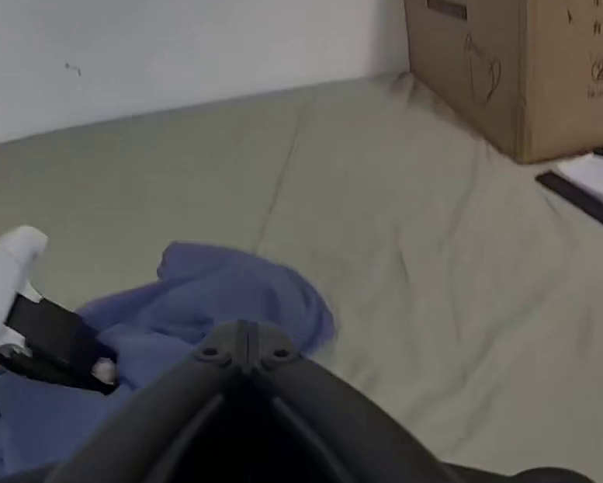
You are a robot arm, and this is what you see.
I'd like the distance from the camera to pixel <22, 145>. 1044 mm from the camera.
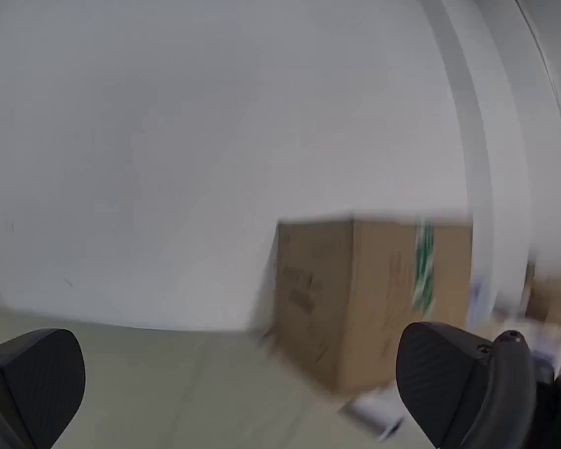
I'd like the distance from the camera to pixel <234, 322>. 1219 mm from the camera.
